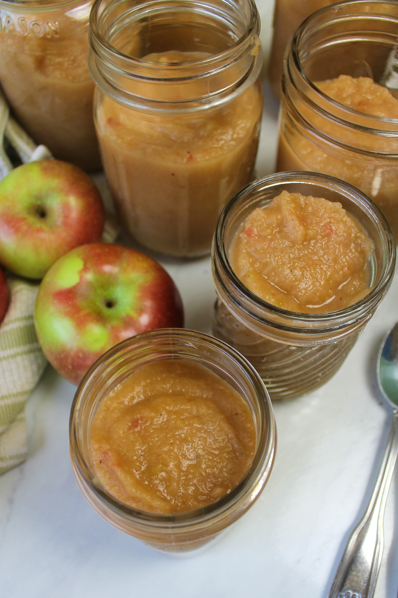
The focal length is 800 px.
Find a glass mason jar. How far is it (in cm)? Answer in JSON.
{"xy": [189, 520], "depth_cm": 28.5}
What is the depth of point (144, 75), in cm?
34.2
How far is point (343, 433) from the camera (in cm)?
38.3
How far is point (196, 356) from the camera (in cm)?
33.9
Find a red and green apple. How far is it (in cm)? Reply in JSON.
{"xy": [100, 305], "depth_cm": 37.4}
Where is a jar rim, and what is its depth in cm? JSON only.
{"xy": [212, 508], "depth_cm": 28.6}
